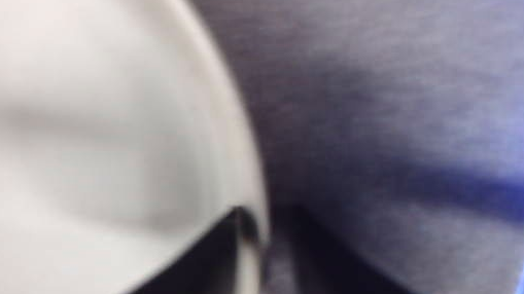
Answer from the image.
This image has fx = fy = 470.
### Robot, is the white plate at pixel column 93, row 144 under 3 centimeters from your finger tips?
No.

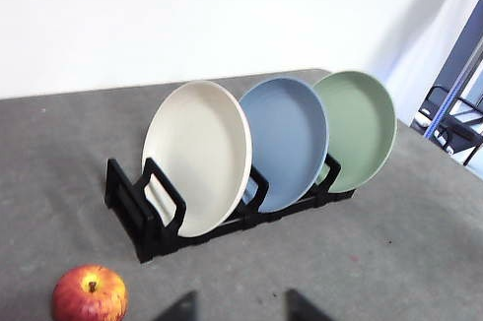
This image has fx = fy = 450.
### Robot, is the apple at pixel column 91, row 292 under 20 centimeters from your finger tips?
No.

